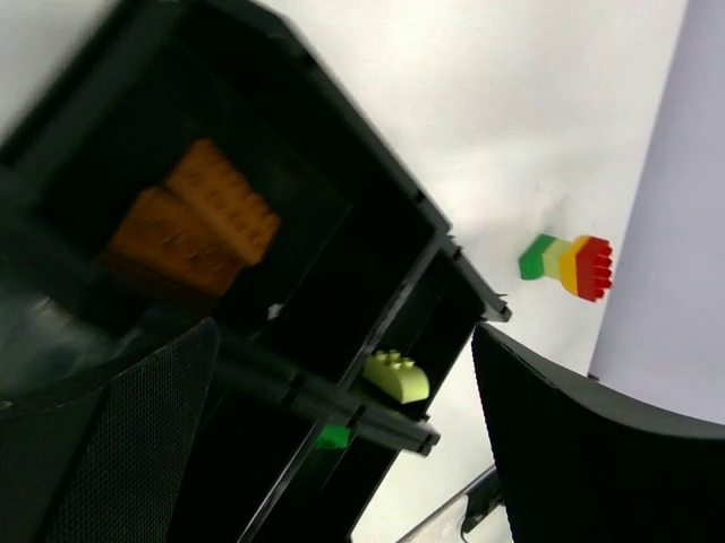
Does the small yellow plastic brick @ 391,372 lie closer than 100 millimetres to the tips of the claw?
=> no
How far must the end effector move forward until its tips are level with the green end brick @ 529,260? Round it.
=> around 0.24 metres
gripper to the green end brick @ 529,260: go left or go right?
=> right
